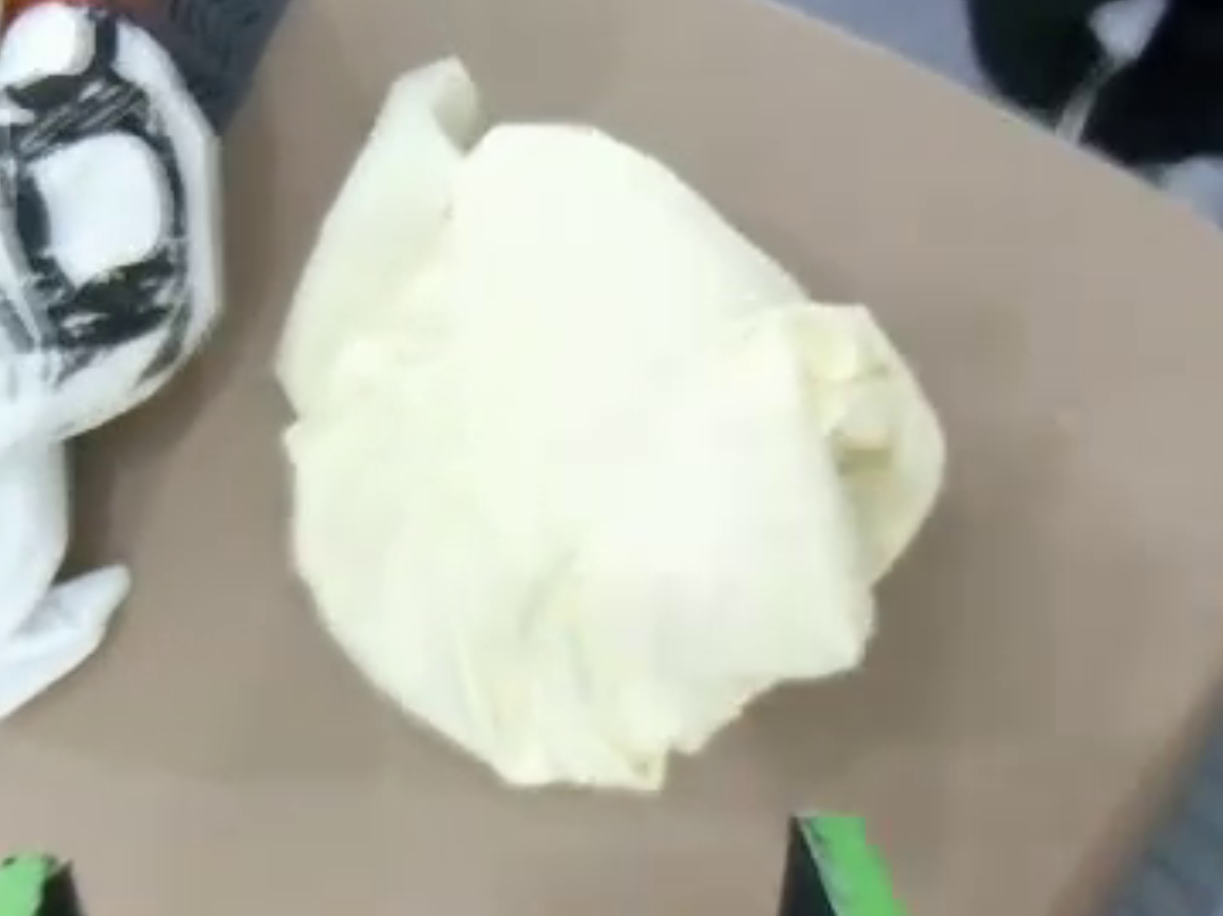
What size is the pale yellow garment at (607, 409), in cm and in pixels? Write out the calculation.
True span ≈ 20.7 cm
Opposite edges: (442, 732), (710, 211)
Span in the image = sqrt((710 - 442)^2 + (732 - 211)^2) = 586 px
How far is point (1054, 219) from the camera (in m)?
0.408
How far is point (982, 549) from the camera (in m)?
0.415
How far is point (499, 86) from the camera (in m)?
0.472
